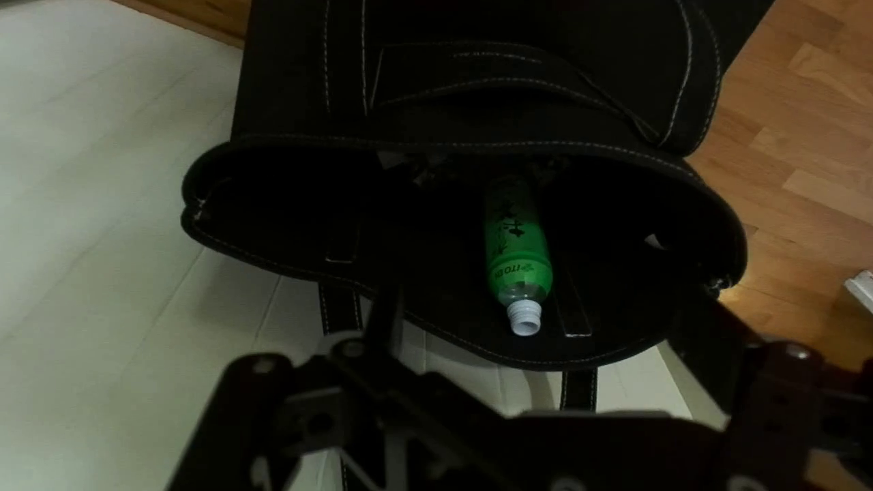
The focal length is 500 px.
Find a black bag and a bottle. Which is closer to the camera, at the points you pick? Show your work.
Black bag: at (526, 79), depth: about 39.8 cm
Bottle: at (516, 247), depth: about 49.6 cm
Comparison: 39.8 < 49.6
Answer: black bag
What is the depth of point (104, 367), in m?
0.382
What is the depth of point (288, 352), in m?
0.458
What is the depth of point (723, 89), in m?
1.092
